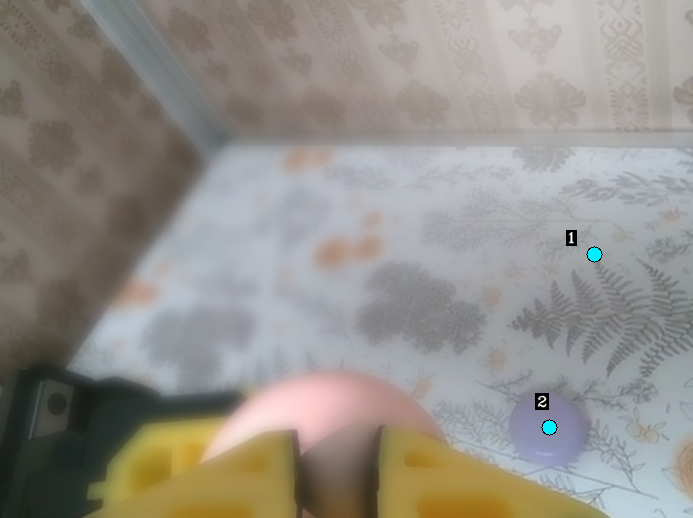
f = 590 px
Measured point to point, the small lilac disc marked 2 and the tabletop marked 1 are 6 inches apart.
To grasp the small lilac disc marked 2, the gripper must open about 2 inches.
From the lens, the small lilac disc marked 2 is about 15 inches away.
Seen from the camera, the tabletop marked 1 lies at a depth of 19 inches.
